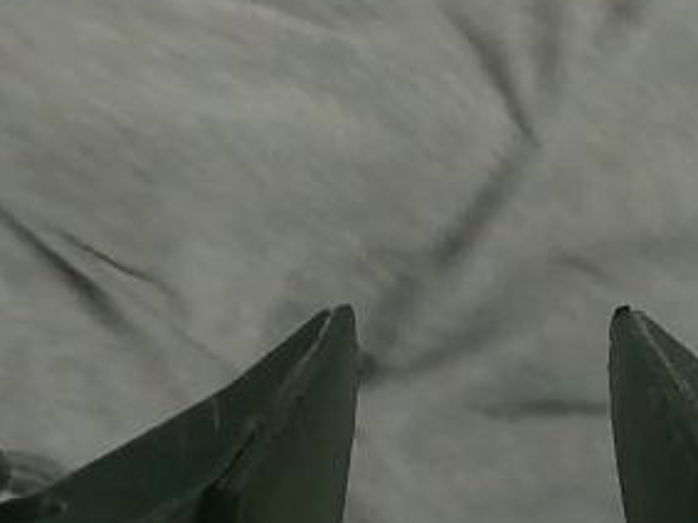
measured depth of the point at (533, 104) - 27 cm
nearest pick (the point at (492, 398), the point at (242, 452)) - the point at (242, 452)
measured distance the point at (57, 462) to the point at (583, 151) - 21 cm
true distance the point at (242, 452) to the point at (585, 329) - 20 cm
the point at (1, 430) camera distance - 36 cm
